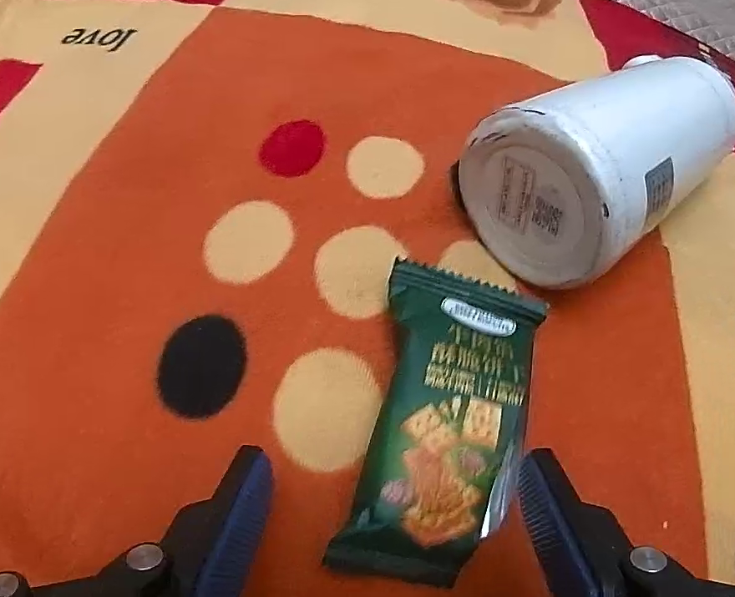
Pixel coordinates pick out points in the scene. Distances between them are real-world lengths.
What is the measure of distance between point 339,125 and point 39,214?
5.16 inches

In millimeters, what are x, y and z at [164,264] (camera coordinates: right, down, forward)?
(-69, -12, 167)

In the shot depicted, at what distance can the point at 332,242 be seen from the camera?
179 mm

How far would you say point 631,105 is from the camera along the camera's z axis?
15.1 cm

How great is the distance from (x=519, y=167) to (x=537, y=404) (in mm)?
75

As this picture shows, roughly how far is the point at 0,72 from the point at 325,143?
0.216 meters

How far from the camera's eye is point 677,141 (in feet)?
0.515

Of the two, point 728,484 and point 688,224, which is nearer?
point 728,484

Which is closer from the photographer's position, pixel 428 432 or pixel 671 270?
pixel 428 432

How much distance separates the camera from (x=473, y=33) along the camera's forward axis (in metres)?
0.282

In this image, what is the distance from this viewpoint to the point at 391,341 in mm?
160

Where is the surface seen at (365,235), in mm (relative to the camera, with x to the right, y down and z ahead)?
(-1, -22, 182)

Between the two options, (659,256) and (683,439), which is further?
(659,256)

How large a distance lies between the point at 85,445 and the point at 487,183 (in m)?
0.152

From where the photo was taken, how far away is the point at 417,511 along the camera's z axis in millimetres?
115

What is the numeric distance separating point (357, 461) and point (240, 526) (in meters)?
0.052

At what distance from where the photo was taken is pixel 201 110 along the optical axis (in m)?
0.213

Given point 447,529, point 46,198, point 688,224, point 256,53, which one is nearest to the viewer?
point 447,529

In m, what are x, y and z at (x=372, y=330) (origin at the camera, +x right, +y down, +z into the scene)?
(0.001, 0.010, 0.161)

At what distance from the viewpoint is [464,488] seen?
119 millimetres

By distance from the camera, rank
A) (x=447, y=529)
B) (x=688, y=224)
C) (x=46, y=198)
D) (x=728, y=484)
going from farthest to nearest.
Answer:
(x=688, y=224)
(x=46, y=198)
(x=728, y=484)
(x=447, y=529)

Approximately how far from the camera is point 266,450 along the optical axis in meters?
0.137

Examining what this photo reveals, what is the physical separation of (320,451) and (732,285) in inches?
7.71
